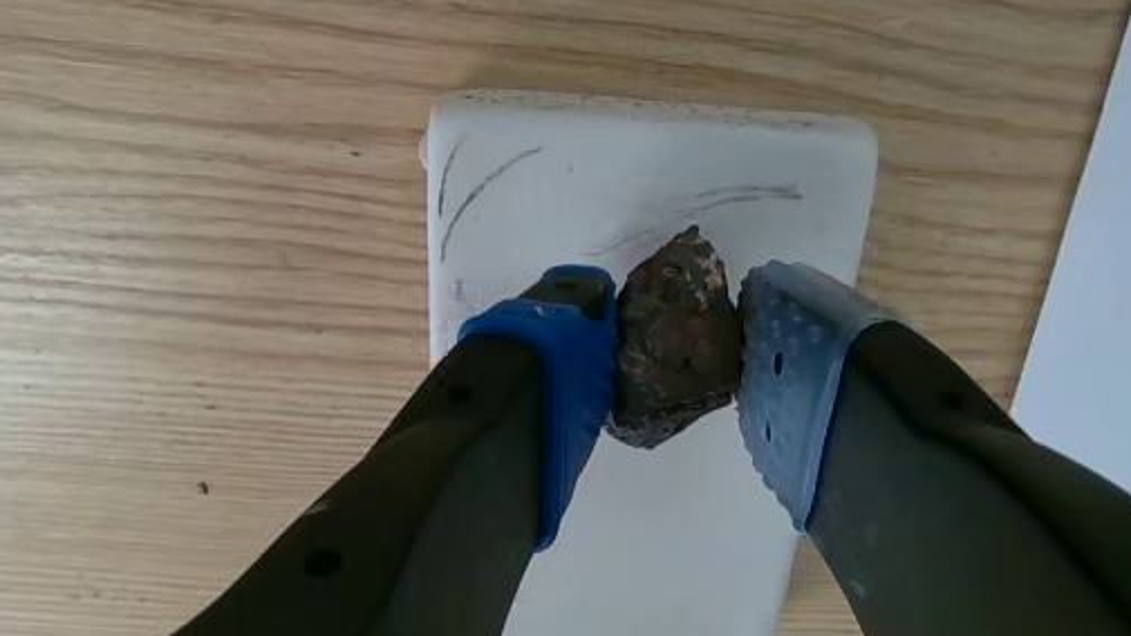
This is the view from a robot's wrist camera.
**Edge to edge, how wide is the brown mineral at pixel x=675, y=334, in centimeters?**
1.9 centimeters

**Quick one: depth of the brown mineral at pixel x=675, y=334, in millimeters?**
134 millimeters

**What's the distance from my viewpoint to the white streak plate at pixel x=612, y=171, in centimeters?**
11.9 centimeters

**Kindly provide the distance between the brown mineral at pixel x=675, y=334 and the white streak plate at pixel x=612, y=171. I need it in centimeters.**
2.9 centimeters

